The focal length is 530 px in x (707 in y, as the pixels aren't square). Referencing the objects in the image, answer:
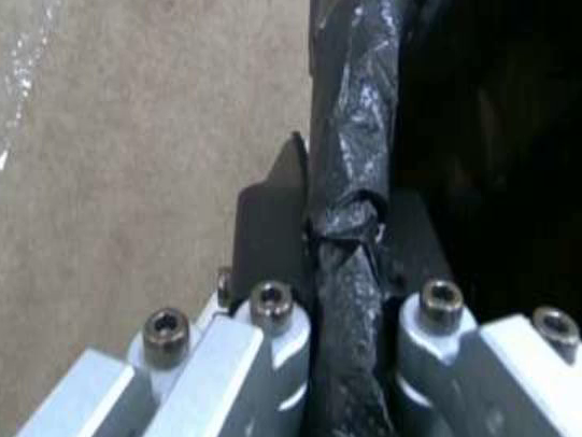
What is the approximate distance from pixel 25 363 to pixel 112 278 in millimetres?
93

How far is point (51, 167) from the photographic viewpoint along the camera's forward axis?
52.8 cm

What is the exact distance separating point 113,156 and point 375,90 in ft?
1.560

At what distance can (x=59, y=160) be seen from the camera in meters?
0.532

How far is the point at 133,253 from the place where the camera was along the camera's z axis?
1.712 feet

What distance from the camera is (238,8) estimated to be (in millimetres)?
673

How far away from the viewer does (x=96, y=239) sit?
1.693 ft

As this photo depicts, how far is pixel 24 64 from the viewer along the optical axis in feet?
1.832

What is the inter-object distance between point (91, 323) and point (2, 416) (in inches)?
3.58

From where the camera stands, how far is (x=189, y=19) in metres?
0.643

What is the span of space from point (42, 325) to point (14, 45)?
24.6 centimetres

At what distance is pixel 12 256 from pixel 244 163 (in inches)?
9.73

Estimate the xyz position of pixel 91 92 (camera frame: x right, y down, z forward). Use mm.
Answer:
(-220, -105, 570)

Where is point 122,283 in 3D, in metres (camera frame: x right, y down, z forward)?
(-0.163, 0.047, 0.509)

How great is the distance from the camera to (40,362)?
0.464 metres

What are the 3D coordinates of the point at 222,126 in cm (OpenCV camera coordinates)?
(-7.9, -8.0, 60.3)

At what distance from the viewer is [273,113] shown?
2.064ft
